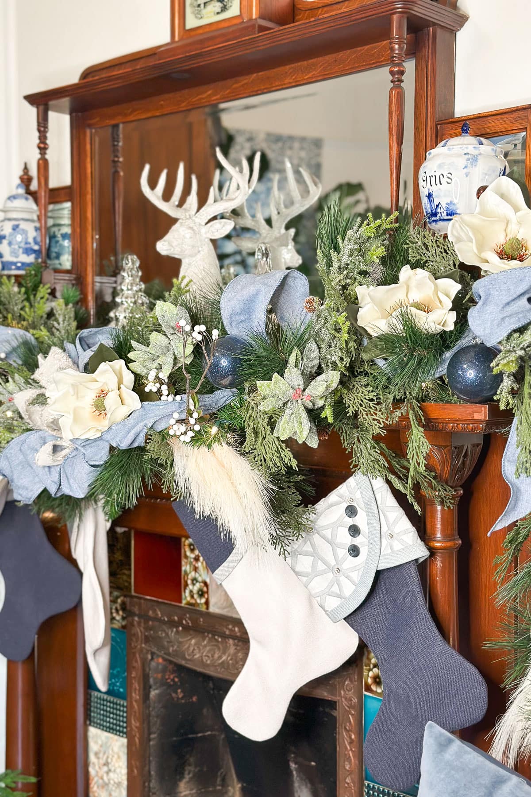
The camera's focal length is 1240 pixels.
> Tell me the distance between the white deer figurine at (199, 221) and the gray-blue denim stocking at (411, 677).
0.87 metres.
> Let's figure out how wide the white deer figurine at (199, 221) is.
0.16 metres.
